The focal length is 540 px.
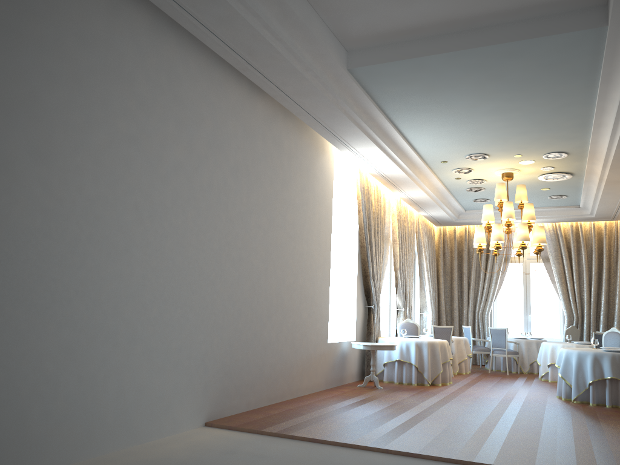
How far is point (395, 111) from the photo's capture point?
8134 millimetres

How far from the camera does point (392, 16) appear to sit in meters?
5.99

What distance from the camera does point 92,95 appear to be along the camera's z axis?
463 centimetres

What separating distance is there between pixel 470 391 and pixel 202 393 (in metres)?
5.49

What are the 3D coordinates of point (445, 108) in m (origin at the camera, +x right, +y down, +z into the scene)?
(2.00, -1.83, 7.94)

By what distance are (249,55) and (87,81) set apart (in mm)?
1985

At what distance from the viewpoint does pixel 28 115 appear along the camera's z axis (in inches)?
160

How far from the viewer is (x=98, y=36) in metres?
4.71

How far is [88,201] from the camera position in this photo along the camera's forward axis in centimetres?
456

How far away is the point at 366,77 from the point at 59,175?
164 inches

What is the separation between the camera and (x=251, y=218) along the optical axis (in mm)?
6976

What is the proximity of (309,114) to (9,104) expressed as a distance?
4.42 metres

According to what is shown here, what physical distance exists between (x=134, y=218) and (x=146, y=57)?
1.59 m

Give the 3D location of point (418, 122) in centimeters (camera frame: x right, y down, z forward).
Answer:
(173, -175, 854)

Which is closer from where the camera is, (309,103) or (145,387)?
(145,387)

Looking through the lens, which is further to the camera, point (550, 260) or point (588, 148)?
point (550, 260)

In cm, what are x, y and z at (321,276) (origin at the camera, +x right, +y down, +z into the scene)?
(20, 73, 898)

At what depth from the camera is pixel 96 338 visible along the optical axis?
15.1ft

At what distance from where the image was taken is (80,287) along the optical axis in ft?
14.6

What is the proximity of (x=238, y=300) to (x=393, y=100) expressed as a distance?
11.8 feet

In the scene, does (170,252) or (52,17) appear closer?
(52,17)

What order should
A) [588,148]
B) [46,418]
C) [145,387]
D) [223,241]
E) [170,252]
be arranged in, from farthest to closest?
1. [588,148]
2. [223,241]
3. [170,252]
4. [145,387]
5. [46,418]

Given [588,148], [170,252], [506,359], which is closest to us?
[170,252]
